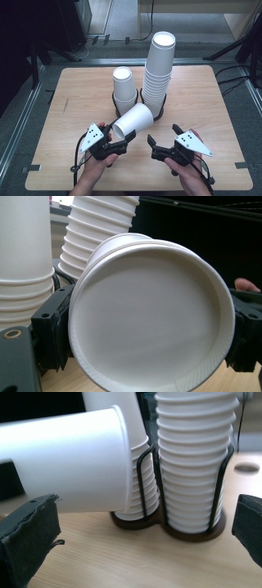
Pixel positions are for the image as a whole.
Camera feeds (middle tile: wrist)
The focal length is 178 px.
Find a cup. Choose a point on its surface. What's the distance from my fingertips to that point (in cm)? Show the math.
Where the fingertips would meet: pixel (135, 305), depth ≈ 11.4 cm
Cup: pixel (151, 314), depth ≈ 7.7 cm
Ahead = object depth − fingertip depth = 7.7 − 11.4 = -3.7 cm
Right of the fingertips ≈ 0.4 cm
Down from the fingertips ≈ 0.2 cm
Total distance = √(ahead² + right² + down²) = √((-3.7)² + 0.4² + 0.2²) = 3.7 cm
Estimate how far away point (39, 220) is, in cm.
16.7
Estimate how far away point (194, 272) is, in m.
0.074
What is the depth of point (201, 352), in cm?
8.0
